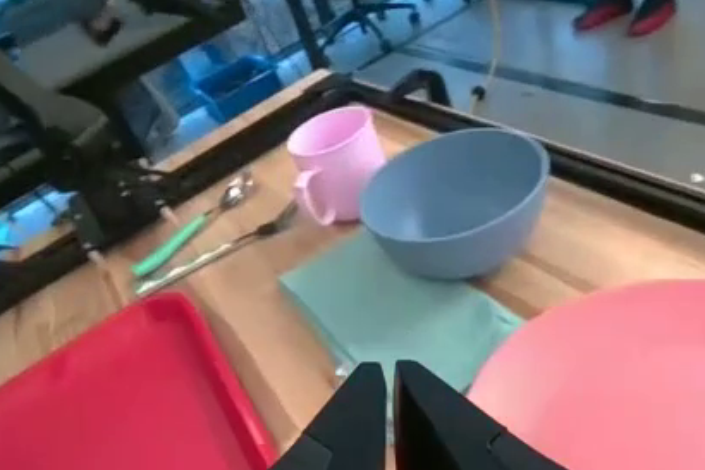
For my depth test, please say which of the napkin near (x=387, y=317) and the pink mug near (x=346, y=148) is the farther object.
The pink mug
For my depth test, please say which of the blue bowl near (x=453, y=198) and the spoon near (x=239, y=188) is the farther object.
The spoon
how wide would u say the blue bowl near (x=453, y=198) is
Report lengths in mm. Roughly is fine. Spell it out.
One hundred forty-two millimetres
